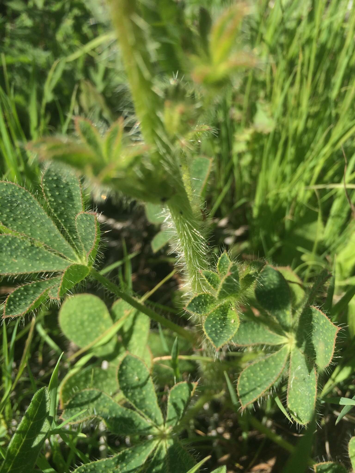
the bright green foliage at (292, 340)–the green leaflet at (107, 413) distance - 6 centimeters
depth of the bright green foliage at (292, 340) - 16 centimeters
distance camera to the green leaflet at (107, 413) - 16 centimeters
the spot at pixel (328, 17) range from camera - 22 centimeters
